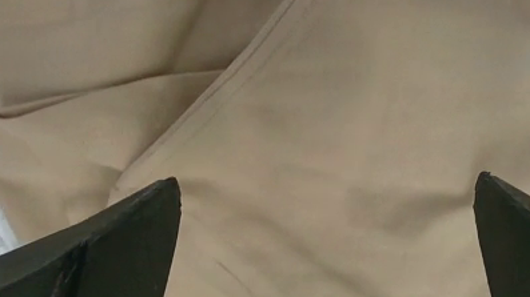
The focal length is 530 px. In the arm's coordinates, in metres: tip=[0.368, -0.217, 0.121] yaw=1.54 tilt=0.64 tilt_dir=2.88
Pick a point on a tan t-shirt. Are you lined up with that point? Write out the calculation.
Tan t-shirt: pixel (363, 111)
Going straight down, the gripper lands at: (298, 128)
Offset right in the image ≈ 0.027 m
Offset up in the image ≈ 0.007 m
Image right, in the arm's axes = (cos(yaw), sin(yaw)) = (cos(1.54), sin(1.54)) = (0.031, 1.000)
Image up, in the arm's axes = (-sin(yaw), cos(yaw)) = (-1.000, 0.031)
Move = offset right × image right + offset up × image up = 0.027 × (0.031, 1.000) + 0.007 × (-1.000, 0.031) = (-0.006, 0.027) m
Goal = tip + move = (0.368, -0.217) + (-0.006, 0.027) = (0.362, -0.190) m
Distance to move = √((-0.006)² + 0.027²) = 0.028 m
Lined up (within 0.02 m)? 0.028 ≥ 0.02, so no
